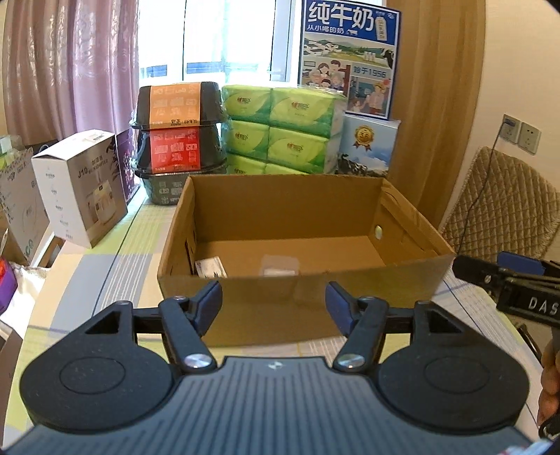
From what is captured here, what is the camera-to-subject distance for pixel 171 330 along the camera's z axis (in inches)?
2.85

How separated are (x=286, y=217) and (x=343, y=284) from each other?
21.7 centimetres

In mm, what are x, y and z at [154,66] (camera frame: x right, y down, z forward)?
(-769, -993, 1314)

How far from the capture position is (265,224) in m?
0.445

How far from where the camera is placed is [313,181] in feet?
1.344

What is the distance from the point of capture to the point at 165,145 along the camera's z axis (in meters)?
0.459

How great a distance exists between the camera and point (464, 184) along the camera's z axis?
77.0 centimetres

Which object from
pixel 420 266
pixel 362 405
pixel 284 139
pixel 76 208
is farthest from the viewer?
pixel 284 139

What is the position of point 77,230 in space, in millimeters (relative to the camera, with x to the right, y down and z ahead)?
(-363, 15, 377)

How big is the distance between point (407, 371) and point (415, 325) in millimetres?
25

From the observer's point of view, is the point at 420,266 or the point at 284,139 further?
the point at 284,139

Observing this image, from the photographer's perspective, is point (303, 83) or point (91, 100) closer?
point (303, 83)

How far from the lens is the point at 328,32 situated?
1.463 ft

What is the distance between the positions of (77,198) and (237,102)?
1.224 ft

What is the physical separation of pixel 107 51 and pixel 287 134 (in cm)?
121.0

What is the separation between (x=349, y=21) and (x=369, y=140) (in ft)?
0.918

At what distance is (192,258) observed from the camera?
1.161 feet

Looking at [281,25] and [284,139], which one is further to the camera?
[281,25]

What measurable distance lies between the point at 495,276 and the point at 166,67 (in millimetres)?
1658

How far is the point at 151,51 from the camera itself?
115.4 cm

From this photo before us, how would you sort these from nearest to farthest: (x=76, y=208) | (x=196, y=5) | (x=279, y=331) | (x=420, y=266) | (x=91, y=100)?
1. (x=420, y=266)
2. (x=279, y=331)
3. (x=76, y=208)
4. (x=91, y=100)
5. (x=196, y=5)

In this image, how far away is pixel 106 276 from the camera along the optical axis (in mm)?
353

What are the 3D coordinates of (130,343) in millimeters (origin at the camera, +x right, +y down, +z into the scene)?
(-41, 34, 60)
